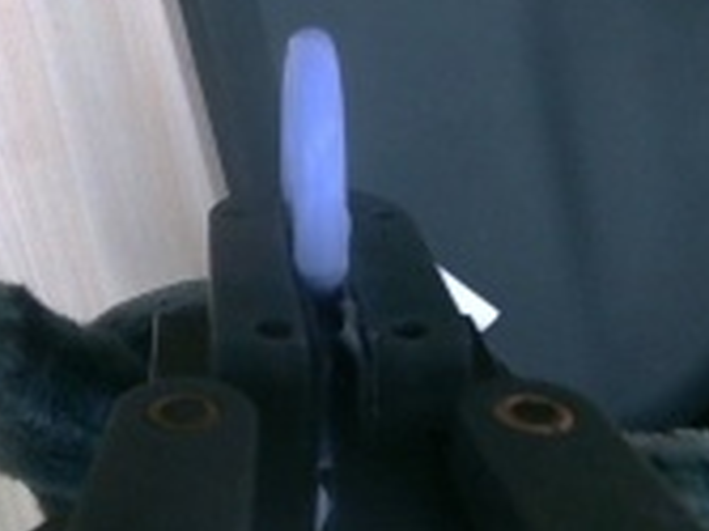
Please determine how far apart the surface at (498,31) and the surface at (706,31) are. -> 5.4 centimeters
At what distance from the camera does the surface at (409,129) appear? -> 25.8 centimeters
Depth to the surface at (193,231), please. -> 26.4 centimeters
